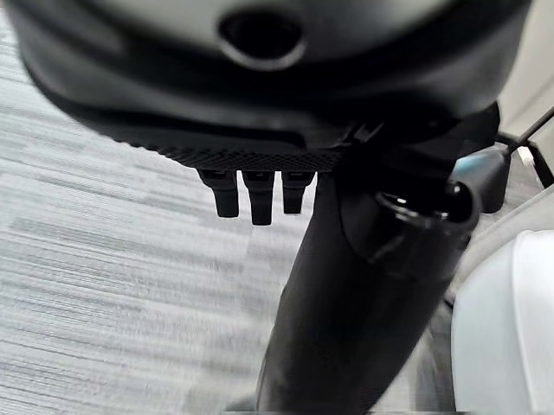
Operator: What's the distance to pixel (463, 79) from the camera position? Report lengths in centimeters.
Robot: approx. 4.9 centimeters
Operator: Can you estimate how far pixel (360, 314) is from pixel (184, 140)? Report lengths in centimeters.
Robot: approx. 6.2 centimeters
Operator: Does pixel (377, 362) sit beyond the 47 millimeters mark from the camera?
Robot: yes
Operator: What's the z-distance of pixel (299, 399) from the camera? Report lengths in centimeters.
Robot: approx. 9.2 centimeters
